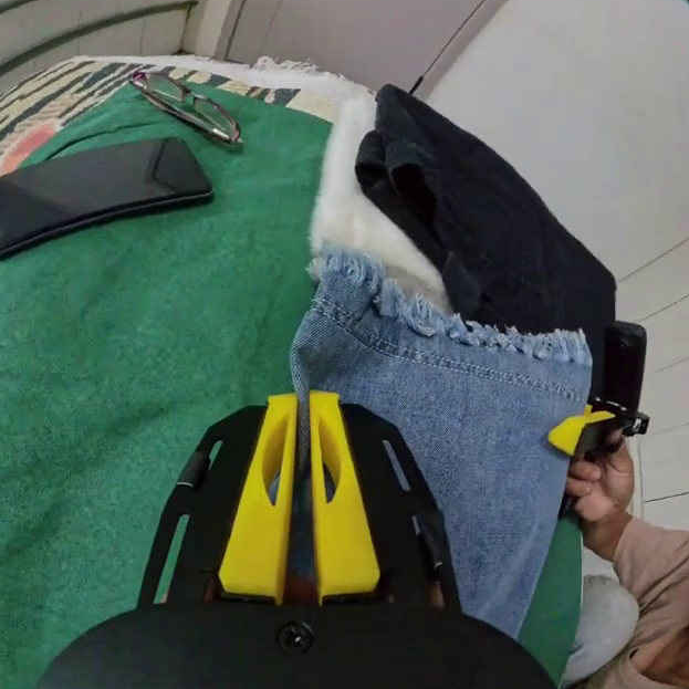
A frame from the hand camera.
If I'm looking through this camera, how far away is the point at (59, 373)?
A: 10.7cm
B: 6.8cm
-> A
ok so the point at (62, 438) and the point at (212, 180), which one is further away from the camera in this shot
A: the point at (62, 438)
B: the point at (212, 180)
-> B
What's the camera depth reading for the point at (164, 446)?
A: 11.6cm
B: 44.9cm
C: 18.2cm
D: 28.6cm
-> A
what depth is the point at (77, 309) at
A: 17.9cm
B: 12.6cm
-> B
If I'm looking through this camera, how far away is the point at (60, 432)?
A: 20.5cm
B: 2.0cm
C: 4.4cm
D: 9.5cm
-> D
